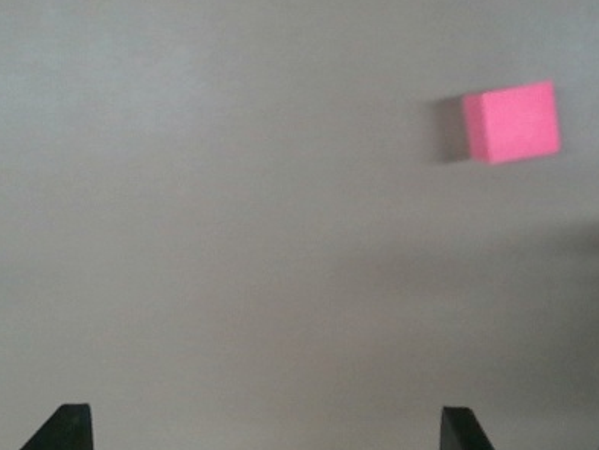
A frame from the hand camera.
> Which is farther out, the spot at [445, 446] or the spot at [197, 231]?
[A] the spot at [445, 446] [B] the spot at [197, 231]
[B]
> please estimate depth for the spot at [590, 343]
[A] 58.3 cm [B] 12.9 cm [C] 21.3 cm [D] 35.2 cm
[A]
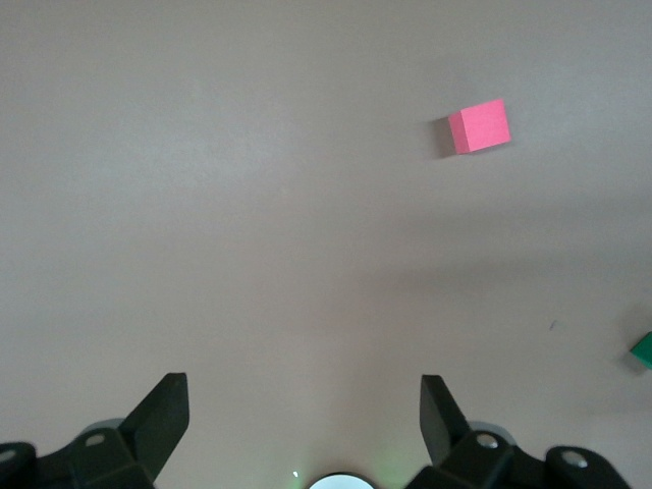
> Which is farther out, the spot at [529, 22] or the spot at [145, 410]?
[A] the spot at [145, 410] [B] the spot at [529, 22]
[B]
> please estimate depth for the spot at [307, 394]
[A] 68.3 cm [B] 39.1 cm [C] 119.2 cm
[A]
